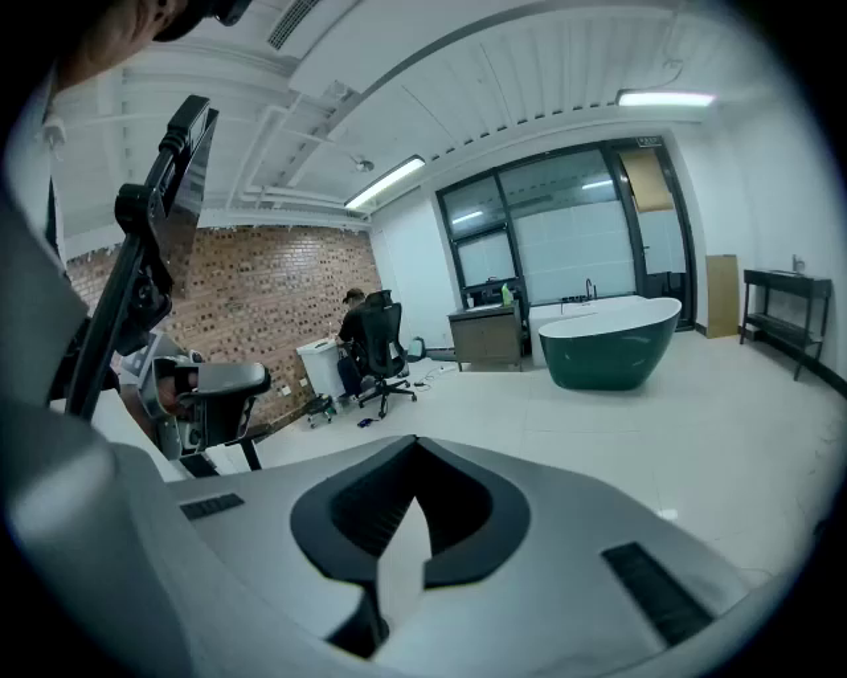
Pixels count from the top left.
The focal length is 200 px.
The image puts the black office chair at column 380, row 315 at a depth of 177.1 centimeters.
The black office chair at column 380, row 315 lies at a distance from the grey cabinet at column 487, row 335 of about 119.7 centimeters.
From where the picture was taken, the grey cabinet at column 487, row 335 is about 216.9 centimeters away.
